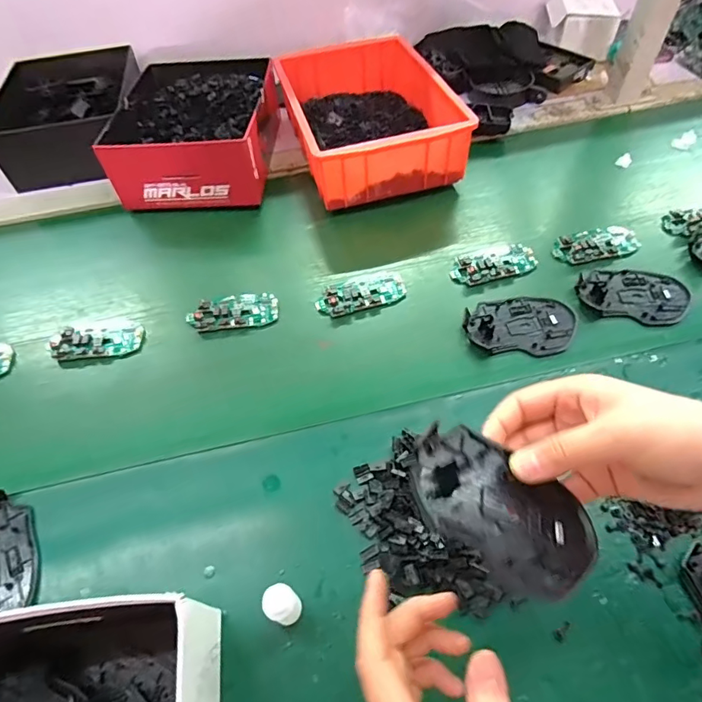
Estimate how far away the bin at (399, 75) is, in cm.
66.0
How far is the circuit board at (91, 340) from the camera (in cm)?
51.0
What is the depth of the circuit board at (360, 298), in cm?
52.7
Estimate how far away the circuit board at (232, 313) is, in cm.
52.1
